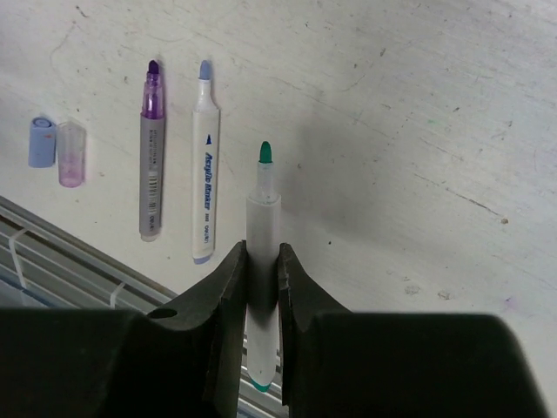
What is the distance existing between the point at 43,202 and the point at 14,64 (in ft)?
0.311

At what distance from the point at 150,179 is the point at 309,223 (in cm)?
8.7

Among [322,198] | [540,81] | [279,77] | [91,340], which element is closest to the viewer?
[91,340]

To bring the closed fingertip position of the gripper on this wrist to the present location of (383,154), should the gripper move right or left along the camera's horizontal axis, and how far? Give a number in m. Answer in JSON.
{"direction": "right", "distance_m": 0.050}

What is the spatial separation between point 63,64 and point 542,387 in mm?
302

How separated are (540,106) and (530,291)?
3.29 inches

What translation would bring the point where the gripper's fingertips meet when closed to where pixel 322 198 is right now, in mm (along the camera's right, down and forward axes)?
(27, -24, 14)

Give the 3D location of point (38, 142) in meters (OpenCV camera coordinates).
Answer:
(-0.140, -0.042, 0.196)

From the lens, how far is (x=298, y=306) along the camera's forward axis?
0.081m

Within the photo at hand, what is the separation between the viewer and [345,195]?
0.521ft

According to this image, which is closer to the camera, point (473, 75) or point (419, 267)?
point (473, 75)

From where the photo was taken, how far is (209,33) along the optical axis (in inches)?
5.58

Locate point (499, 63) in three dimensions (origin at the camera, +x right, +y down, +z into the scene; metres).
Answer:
(0.075, -0.051, 0.115)

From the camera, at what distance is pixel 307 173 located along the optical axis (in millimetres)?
160

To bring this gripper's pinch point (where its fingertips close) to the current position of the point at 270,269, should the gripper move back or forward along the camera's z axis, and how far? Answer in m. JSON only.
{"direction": "back", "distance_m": 0.021}

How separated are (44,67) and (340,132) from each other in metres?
0.160

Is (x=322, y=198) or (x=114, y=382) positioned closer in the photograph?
(x=114, y=382)

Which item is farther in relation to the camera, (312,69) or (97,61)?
(97,61)

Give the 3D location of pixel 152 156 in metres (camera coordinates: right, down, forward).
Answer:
(-0.064, -0.030, 0.174)

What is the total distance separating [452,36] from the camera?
0.378 feet

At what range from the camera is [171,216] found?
0.204 m

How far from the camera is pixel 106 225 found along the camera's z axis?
0.229 metres

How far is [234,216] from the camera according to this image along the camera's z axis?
18.7cm

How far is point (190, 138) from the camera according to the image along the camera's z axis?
17.1 centimetres

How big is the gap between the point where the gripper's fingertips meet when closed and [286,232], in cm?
3.4

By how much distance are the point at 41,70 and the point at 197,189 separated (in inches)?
4.24

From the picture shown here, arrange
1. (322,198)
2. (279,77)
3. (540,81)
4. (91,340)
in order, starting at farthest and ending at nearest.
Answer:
(322,198) > (279,77) > (540,81) > (91,340)
